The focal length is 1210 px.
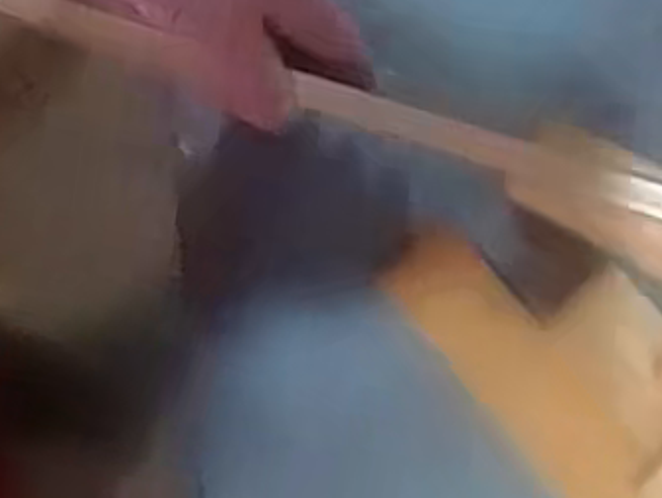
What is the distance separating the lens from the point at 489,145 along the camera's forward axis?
21.86 inches

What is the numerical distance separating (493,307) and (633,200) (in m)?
0.104

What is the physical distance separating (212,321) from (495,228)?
0.153 metres

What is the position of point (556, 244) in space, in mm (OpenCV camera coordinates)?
(114, -2, 607)

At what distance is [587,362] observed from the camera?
57.6cm

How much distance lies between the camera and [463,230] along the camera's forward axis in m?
0.619

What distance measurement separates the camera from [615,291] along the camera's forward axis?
0.587 metres

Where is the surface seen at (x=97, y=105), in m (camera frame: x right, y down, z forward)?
(-0.296, -0.185, 1.592)

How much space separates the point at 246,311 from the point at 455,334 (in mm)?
110

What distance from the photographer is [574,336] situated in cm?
58.5

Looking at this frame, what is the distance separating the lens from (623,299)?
1.917 feet

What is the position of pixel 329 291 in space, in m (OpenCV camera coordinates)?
(0.000, 0.021, 0.628)

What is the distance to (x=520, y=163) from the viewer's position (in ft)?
1.798

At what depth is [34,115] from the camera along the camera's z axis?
162.1cm

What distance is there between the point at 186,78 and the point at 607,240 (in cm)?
22.3

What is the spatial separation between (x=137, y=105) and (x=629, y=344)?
3.561ft

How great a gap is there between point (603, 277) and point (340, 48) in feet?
0.563

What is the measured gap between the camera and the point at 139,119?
5.146 ft
